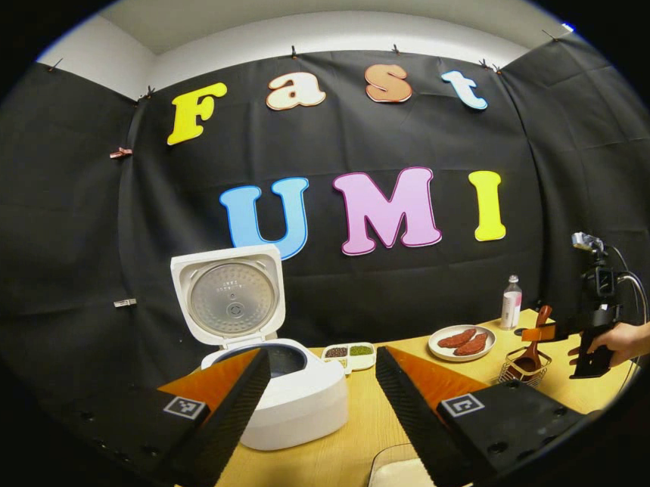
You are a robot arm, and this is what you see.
[request] what is distance of the surface at (411, 407) to the camera
Roughly is fine. Reply in plain English.
[reply] The surface at (411, 407) lies at roughly 8 cm from the camera.
[request] What's the distance to the surface at (270, 398) from the camera position? Roughly is fine. Reply in plain English.
[reply] Seen from the camera, the surface at (270, 398) lies at a depth of 26 cm.
[request] How far does the surface at (293, 312) lie from the point of view of this shot? Roughly is fine. Reply in plain English.
[reply] From the look of it, the surface at (293, 312) is 84 cm from the camera.
[request] The surface at (266, 239) or the surface at (425, 389), which one's closer? Reply in plain English.
[reply] The nearer to the camera, of the surface at (425, 389) and the surface at (266, 239), is the surface at (425, 389).
[request] What distance is the surface at (468, 80) from the camera at? Roughly is fine. Reply in plain English.
[reply] Looking through the camera, the surface at (468, 80) is about 74 cm away.
[request] How far does the camera sit from the surface at (315, 340)? Roughly is fine. Reply in plain English.
[reply] The surface at (315, 340) has a depth from the camera of 84 cm.
